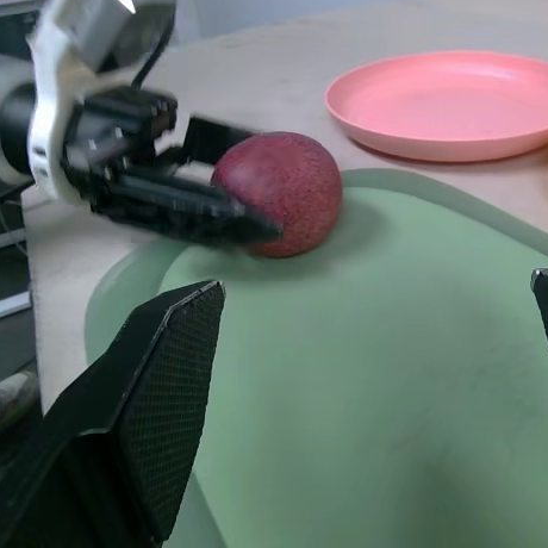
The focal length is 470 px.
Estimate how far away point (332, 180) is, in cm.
22.5
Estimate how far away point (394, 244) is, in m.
0.24
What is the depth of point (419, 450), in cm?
15.5
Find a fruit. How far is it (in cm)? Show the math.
Pixel: (281, 173)
Opposite edges: (253, 136), (316, 246)
Size in pixels = √((316 − 253)² + (246 − 136)²) = 127 px
True size ≈ 5.9 cm
Depth = focal length × true size / size in pixels = 470 × 5.9 / 127 = 21.8 cm
